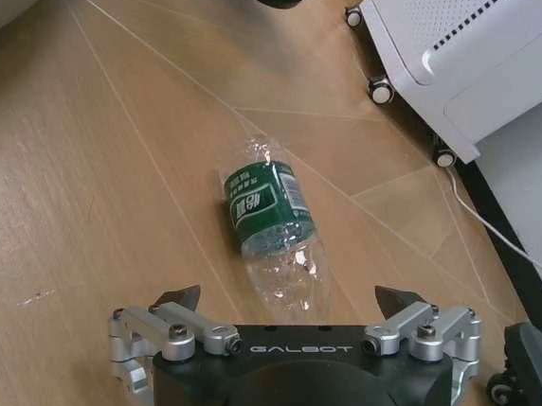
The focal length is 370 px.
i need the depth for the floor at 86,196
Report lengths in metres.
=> Approx. 0.234 metres.
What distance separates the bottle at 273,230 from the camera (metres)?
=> Approx. 0.271 metres.
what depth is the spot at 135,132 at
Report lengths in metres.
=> Approx. 0.291 metres.
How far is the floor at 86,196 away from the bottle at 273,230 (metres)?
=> Approx. 0.127 metres.
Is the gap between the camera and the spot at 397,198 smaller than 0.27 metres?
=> No.
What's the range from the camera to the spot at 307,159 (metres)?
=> Approx. 0.470 metres.
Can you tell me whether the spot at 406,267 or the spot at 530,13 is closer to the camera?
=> The spot at 406,267.
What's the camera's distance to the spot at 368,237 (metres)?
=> Approx. 0.473 metres.
